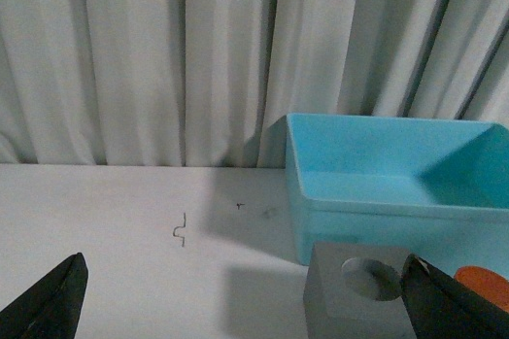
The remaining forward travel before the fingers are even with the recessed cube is 0.13 metres.
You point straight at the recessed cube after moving 0.12 metres to the right and 0.20 metres down.
